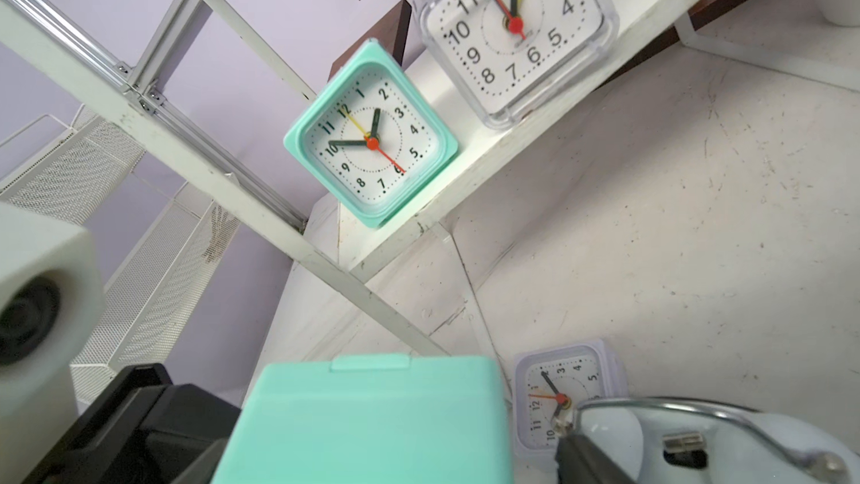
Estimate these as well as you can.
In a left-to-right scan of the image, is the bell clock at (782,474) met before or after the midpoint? After.
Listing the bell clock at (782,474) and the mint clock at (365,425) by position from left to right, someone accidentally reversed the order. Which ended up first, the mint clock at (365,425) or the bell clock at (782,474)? The bell clock.
